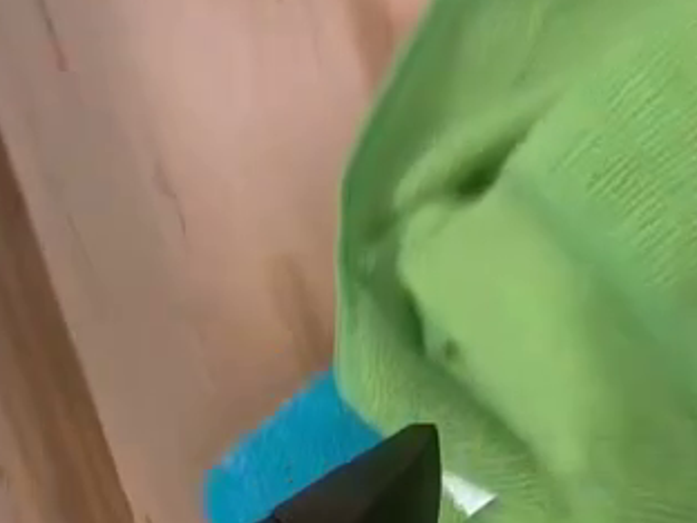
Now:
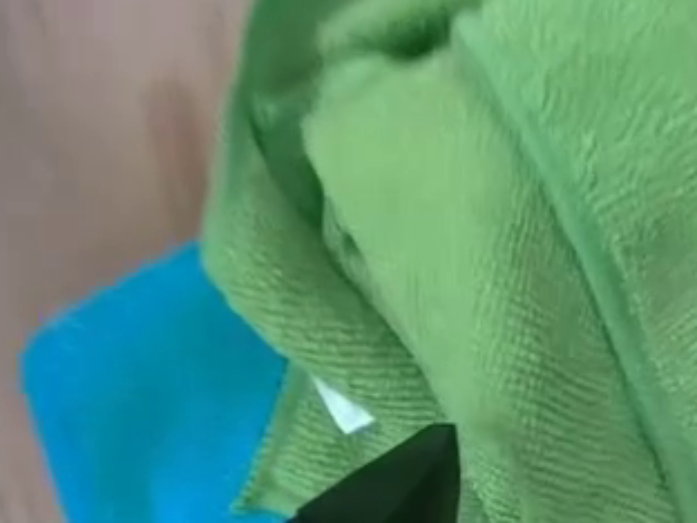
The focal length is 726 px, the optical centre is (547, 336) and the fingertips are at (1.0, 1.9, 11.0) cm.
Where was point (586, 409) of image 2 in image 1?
[674, 446]
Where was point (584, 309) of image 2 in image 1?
[650, 365]
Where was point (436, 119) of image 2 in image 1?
[504, 236]
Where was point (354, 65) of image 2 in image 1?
[426, 210]
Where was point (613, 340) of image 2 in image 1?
[678, 386]
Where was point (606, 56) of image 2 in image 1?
[629, 159]
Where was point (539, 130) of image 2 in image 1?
[588, 227]
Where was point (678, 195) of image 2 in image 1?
out of view
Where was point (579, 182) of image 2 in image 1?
[627, 262]
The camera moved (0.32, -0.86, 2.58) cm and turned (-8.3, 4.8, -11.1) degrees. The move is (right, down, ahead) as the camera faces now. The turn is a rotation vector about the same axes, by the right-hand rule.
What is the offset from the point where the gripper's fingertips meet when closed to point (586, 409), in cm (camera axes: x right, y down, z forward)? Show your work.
Same point in image 1: (674, 446)
Lens distortion: small
Without the rotation = (674, 446) rotated by (8.3, -4.8, 11.1) degrees = (598, 356)
Parallax in y = 356 - 409 = -53 px
Pixels from centre = 356 - 336 = 20 px
Depth = (focal length * move down - pixels from centre * move ahead) / parallax = (726 * (-0.86) - 20 * 2.58) / (-53) = (-624.36 - 51.6) / (-53) = -675.96 / (-53) = 12.8 cm
Right of the camera = (x - centre x) * depth / focal length = (586 - 547) * 12.8 / 726 = 0.7 cm
Down from the camera = (y - centre y) * depth / focal length = (409 - 336) * 12.8 / 726 = 1.3 cm
From the fingertips = (right, down, depth) - fingertips = (0.7, 1.3, 12.8) - (1.0, 1.9, 11.0) = (-0.3, -0.6, 1.8) cm
Between the fingers? no
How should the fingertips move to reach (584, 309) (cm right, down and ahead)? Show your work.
Same point in image 1: (650, 365)
Lens distortion: small
Without the rotation = (650, 365) rotated by (8.3, -4.8, 11.1) degrees = (592, 274)
Parallax in y = 274 - 309 = -35 px
Pixels from centre = 274 - 336 = -62 px
Depth = (focal length * move down - pixels from centre * move ahead) / parallax = (726 * (-0.86) - (-62) * 2.58) / (-35) = (-624.36 - (-159.96)) / (-35) = -464.4 / (-35) = 13.3 cm
Right of the camera = (x - centre x) * depth / focal length = (584 - 547) * 13.3 / 726 = 0.7 cm
Down from the camera = (y - centre y) * depth / focal length = (309 - 336) * 13.3 / 726 = -0.5 cm
From the fingertips = (right, down, depth) - fingertips = (0.7, -0.5, 13.3) - (1.0, 1.9, 11.0) = (-0.3, -2.4, 2.3) cm
Between the fingers? no
